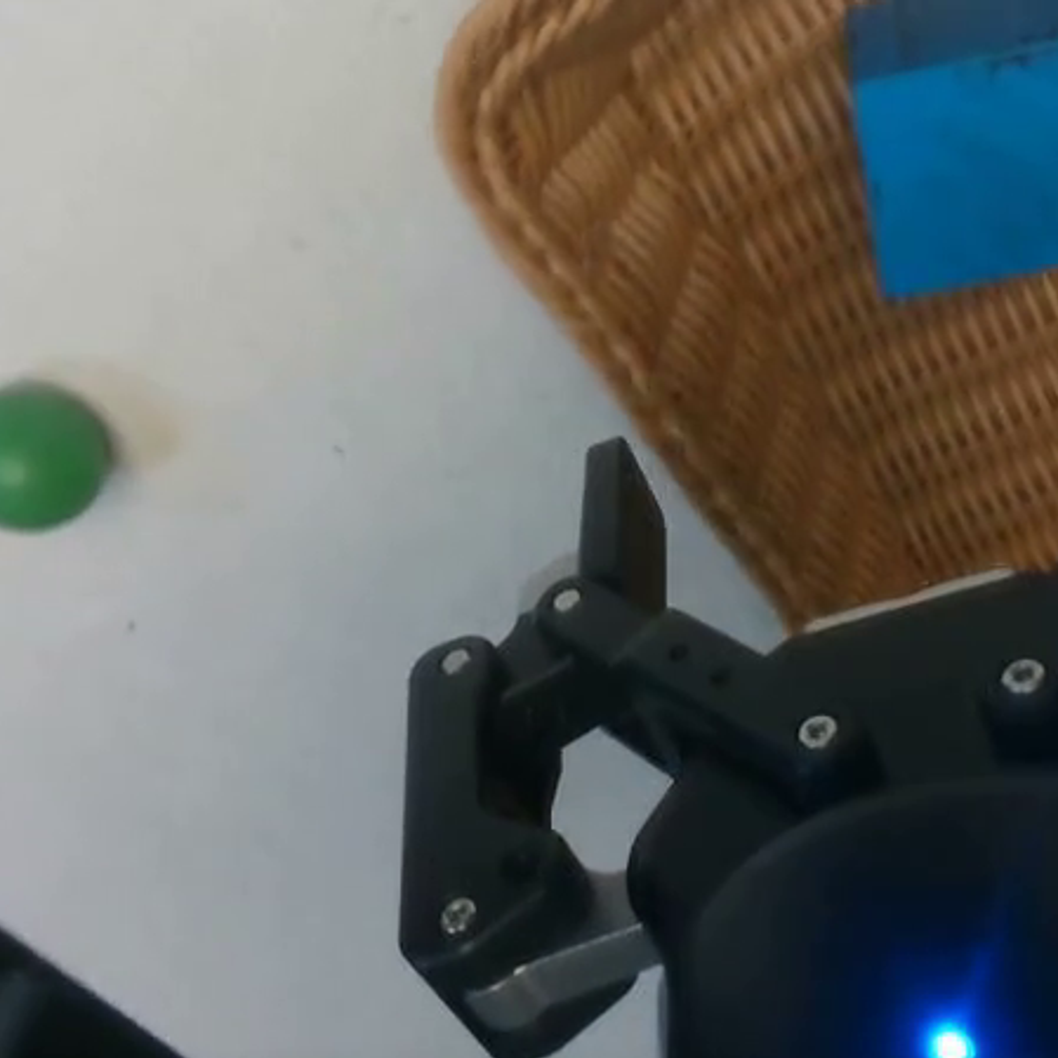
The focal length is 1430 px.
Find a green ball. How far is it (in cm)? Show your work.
Position in the image: (24, 458)
Edges: (34, 382), (34, 531)
Size in pixels = 531 - 382 = 149 px
Physical size ≈ 4.4 cm
Distance = focal length * physical size / size in pixels = 1430 * 4.4 / 149 = 42.2 cm
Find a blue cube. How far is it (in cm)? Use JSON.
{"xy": [976, 142], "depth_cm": 29.7}
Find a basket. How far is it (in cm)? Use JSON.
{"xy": [656, 283], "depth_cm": 35.0}
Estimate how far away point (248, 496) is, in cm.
45.5
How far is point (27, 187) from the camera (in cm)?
39.0
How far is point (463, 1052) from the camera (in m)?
0.658
